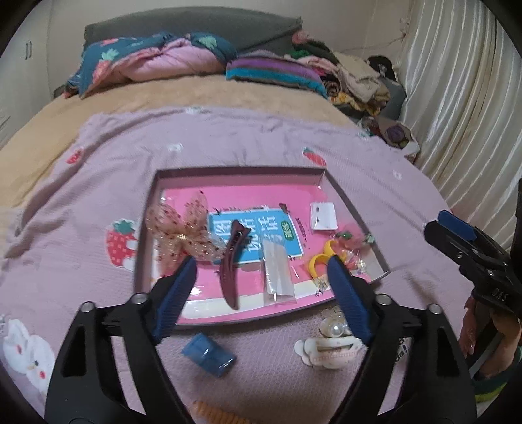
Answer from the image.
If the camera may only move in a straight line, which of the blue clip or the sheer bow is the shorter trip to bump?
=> the blue clip
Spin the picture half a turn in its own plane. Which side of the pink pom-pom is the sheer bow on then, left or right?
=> right
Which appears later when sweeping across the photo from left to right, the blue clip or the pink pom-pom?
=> the pink pom-pom
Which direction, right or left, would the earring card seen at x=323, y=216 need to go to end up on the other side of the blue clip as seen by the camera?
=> left
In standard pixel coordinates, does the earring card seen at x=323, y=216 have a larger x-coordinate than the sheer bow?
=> yes
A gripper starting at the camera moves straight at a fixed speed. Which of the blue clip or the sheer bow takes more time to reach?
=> the sheer bow
